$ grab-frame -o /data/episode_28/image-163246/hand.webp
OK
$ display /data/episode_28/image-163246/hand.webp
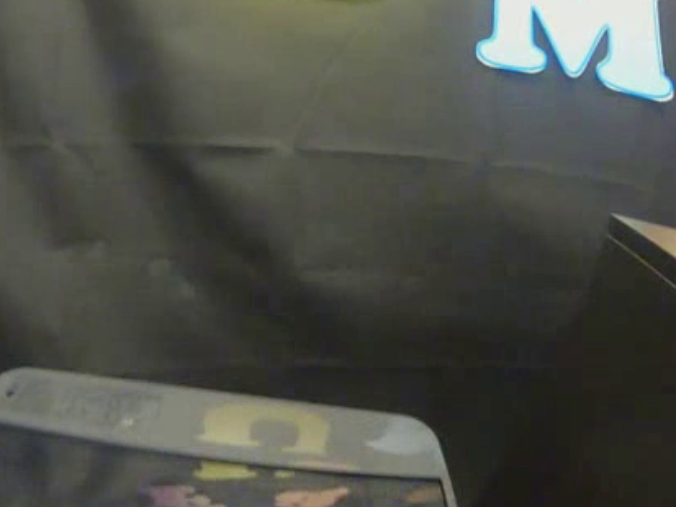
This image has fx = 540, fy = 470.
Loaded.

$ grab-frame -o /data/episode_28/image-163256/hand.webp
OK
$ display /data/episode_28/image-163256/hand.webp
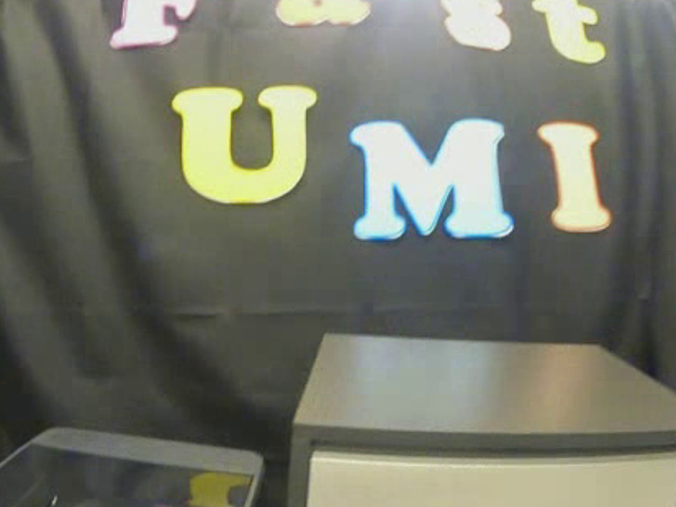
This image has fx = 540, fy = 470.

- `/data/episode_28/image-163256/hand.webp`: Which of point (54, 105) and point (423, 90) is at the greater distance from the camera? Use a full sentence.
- Of point (54, 105) and point (423, 90), the one farther from the camera is point (423, 90).
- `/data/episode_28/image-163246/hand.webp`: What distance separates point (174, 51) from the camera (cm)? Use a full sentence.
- The estimated depth of point (174, 51) from the camera is 69.1 cm.
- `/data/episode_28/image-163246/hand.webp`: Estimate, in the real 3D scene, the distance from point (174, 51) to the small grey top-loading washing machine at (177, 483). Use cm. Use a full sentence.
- Point (174, 51) and the small grey top-loading washing machine at (177, 483) are 64.5 cm apart.
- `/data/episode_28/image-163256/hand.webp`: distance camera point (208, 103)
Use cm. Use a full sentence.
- Point (208, 103) sits 121.3 cm from the camera.
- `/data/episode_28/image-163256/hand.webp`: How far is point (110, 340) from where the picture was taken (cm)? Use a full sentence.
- The depth at point (110, 340) is 112.3 cm.
